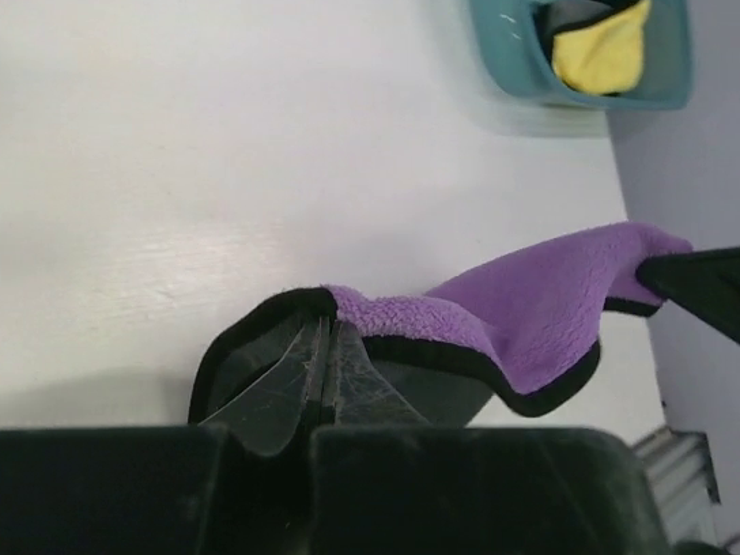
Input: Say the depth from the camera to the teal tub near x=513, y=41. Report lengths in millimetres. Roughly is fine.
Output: approximately 497 millimetres
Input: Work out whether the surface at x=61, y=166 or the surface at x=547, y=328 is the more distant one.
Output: the surface at x=61, y=166
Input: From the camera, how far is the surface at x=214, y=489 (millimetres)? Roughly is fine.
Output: approximately 38 millimetres
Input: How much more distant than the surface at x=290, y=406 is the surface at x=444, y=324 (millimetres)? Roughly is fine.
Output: approximately 82 millimetres
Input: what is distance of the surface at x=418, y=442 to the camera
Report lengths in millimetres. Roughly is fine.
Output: approximately 34 millimetres
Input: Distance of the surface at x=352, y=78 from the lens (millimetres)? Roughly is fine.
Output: approximately 413 millimetres
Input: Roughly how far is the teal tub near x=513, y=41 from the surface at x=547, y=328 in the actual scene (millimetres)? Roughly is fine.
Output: approximately 376 millimetres
